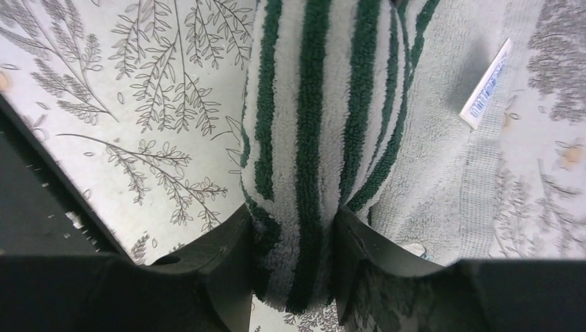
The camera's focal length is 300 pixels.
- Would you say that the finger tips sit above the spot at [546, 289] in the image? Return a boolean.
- True
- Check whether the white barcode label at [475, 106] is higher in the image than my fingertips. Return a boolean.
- True
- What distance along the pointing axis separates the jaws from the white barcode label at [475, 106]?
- Around 1.5 inches
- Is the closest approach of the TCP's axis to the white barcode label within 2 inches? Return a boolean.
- False
